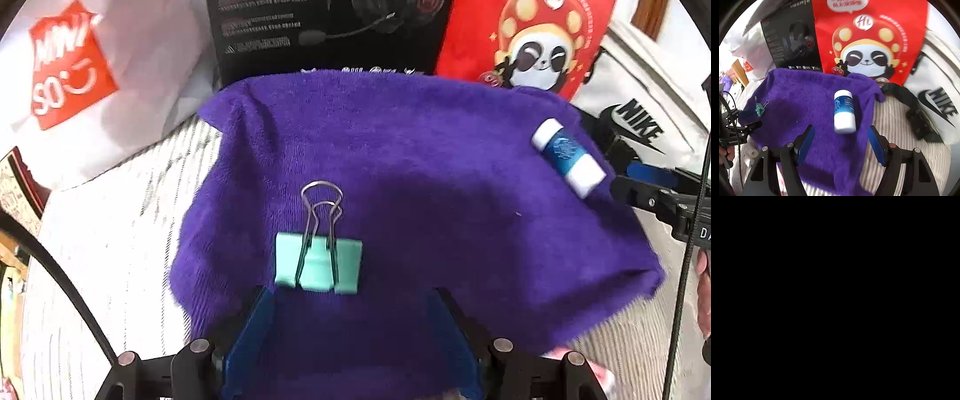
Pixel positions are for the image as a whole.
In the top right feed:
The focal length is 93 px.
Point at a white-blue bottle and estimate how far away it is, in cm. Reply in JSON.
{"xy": [844, 112], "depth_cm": 14.9}
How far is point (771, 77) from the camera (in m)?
0.24
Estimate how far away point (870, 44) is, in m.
0.15
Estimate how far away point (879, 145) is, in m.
0.07
